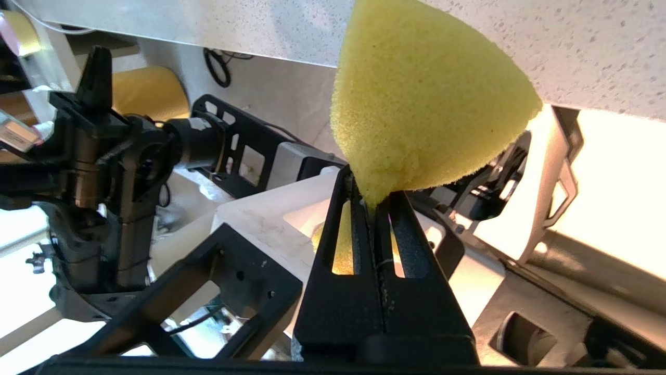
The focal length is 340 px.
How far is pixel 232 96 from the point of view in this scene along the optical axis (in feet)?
6.22

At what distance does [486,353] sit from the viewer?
41.7cm

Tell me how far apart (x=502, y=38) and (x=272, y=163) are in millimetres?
367

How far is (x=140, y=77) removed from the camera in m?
1.98

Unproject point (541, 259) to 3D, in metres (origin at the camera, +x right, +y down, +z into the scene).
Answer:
(0.750, 0.254, 1.207)

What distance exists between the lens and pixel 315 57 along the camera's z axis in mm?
405

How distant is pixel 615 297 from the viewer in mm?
1097

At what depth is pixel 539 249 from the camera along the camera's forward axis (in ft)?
3.94

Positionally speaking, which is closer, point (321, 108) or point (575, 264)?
point (575, 264)

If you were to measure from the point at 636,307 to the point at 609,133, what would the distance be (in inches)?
22.68

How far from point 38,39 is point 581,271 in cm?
184.7

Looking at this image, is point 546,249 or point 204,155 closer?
point 204,155

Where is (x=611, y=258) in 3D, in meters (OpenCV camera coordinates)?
(0.901, 0.225, 1.080)

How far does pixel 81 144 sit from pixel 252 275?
29.2cm

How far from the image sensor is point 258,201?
33.3 cm

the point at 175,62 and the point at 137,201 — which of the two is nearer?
the point at 137,201

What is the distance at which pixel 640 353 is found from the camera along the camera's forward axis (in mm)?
340
